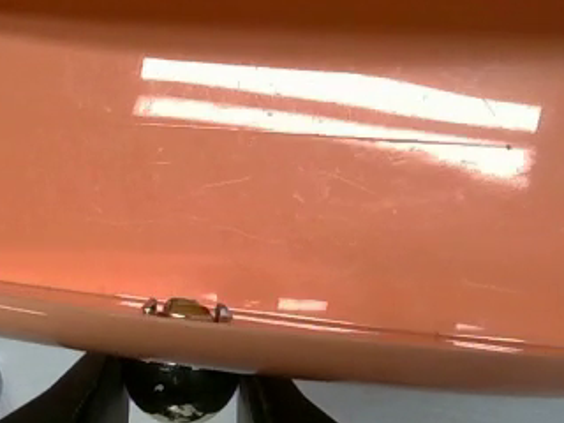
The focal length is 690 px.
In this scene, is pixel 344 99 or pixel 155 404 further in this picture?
pixel 344 99

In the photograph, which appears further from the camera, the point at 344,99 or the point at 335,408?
the point at 335,408

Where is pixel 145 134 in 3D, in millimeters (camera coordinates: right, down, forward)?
(-33, -18, 165)

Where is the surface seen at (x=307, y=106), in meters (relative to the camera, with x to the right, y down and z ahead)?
(0.005, -0.023, 0.161)

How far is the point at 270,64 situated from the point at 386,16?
27 millimetres

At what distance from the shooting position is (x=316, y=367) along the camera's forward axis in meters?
0.091

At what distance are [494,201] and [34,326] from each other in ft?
0.345

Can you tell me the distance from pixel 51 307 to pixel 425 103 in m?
0.099

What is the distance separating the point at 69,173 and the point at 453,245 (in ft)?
0.300

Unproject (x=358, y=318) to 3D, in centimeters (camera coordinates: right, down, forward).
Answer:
(1.7, 2.4, 15.6)

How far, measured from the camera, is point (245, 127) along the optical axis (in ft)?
0.533

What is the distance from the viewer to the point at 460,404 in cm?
32.2

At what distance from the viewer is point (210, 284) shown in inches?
6.32

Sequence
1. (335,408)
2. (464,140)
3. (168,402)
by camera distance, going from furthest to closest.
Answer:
1. (335,408)
2. (464,140)
3. (168,402)

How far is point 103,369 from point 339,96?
8.1 cm

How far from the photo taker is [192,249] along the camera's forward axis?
0.532 ft

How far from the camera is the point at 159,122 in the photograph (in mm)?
164

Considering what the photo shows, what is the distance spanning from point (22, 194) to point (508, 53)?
11.6cm

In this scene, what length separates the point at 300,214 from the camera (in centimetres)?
16.0

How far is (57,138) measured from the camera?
0.546 ft

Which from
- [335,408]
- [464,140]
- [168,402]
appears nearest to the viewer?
[168,402]

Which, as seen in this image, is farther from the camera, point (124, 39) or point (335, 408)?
point (335, 408)

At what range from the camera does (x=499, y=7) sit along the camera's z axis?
154 mm
